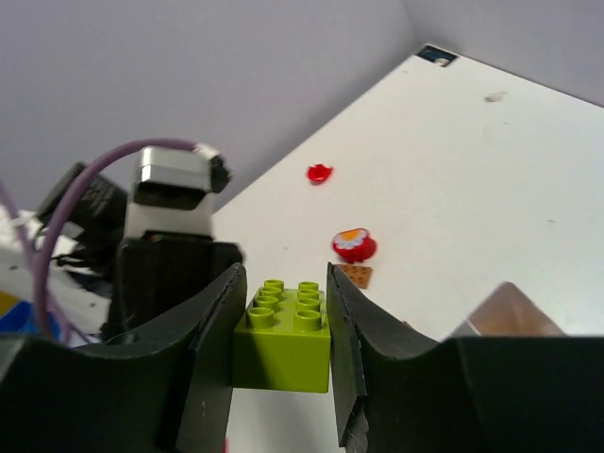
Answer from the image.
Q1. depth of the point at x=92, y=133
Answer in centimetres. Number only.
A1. 72.7

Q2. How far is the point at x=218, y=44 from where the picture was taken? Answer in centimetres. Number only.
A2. 70.9

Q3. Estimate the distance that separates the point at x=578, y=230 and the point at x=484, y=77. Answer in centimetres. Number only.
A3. 35.0

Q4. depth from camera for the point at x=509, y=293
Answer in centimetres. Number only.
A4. 31.3

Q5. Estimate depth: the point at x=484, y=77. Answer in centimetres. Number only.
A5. 64.7

